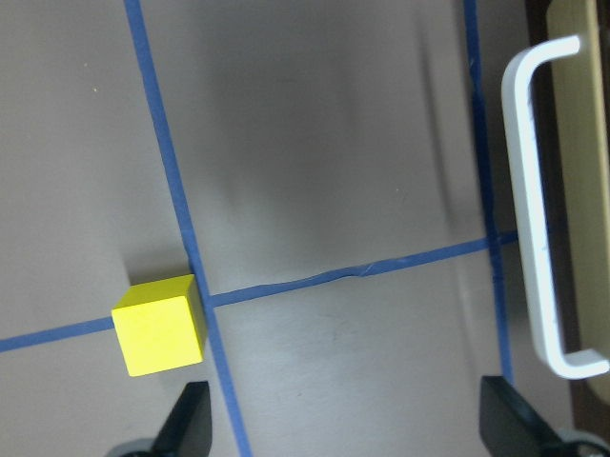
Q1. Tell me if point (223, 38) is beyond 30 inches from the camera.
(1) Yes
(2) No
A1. 2

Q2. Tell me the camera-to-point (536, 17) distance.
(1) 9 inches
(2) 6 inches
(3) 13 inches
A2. 3

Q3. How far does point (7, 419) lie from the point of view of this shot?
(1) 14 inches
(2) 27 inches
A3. 1

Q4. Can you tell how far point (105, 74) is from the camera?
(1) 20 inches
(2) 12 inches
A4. 2

